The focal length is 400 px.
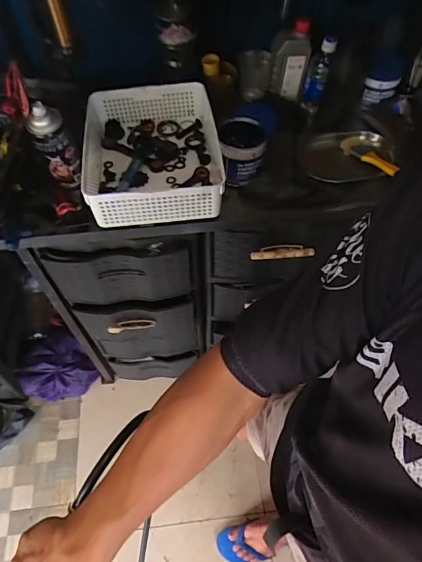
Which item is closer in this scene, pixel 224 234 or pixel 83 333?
pixel 224 234

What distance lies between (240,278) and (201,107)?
0.398 m

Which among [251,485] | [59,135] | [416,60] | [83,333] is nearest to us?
[59,135]

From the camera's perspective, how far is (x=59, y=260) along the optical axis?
814 mm

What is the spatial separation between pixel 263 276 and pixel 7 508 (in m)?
1.114

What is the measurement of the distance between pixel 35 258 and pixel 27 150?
0.736 feet

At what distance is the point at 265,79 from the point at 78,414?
1.226 meters

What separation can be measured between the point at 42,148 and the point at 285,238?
50.0 cm

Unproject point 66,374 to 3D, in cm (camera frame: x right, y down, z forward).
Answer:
(-50.1, 32.3, 138.8)

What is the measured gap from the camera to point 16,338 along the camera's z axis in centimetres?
141.6

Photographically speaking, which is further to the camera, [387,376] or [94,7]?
[94,7]

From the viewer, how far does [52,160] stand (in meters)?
0.749

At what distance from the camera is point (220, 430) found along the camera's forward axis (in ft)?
1.252

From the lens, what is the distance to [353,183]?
2.671 ft

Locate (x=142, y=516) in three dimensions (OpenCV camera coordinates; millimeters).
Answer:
(-64, 220, 372)

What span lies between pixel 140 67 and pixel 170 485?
2.663ft

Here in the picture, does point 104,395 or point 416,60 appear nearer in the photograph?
point 416,60

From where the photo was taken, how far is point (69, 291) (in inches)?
36.51

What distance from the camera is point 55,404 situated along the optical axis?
144.5cm

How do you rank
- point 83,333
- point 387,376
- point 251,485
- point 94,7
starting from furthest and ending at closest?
1. point 251,485
2. point 83,333
3. point 94,7
4. point 387,376

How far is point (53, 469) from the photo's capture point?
133.8 centimetres

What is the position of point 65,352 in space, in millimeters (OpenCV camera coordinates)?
(-516, 254, 1426)

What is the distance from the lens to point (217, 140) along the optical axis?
0.775 meters
